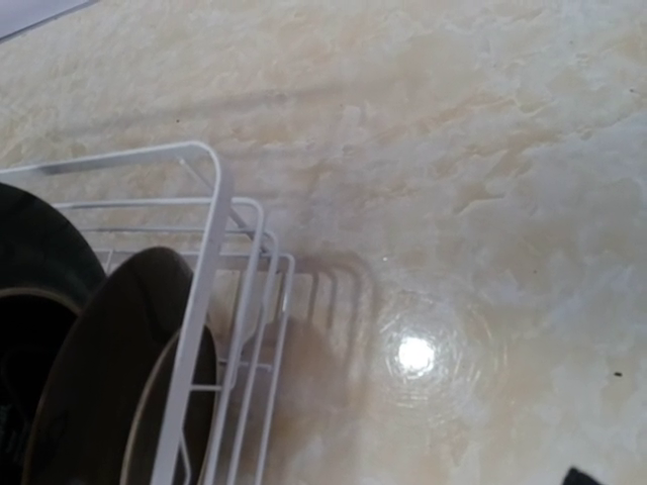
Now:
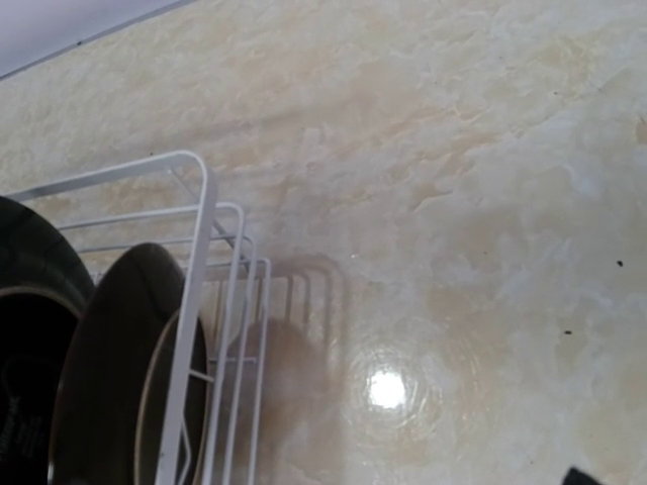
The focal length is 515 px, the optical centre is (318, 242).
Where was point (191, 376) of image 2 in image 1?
[193, 391]
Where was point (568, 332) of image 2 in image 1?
[618, 374]
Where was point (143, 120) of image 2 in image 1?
[171, 83]
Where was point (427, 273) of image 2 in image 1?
[467, 287]
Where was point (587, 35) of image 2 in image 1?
out of view
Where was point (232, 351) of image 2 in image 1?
[246, 351]
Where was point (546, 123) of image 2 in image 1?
[618, 126]
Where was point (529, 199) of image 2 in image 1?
[590, 214]
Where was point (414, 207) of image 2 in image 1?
[460, 209]
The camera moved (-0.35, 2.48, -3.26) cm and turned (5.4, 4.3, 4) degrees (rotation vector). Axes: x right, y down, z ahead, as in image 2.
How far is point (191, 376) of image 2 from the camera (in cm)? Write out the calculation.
In image 1: (193, 391)
Lens distortion: small
Without the rotation = (193, 391) rotated by (-5.4, -4.3, -4) degrees = (159, 459)
Disparity in y = 459 − 376 = 83 px
Pixels from centre = 459 − 242 = 217 px
Depth = (focal length × move down − pixels from centre × move ahead) ÷ disparity = (515 × 2.48 − 217 × (-3.26)) ÷ 83 = (1277.2 − (-707.42)) ÷ 83 = 1984.62 ÷ 83 = 23.9 cm
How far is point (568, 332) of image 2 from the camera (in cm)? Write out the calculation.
In image 1: (618, 374)
Lens distortion: too large to triangulate
Depth ≈ 24.9 cm
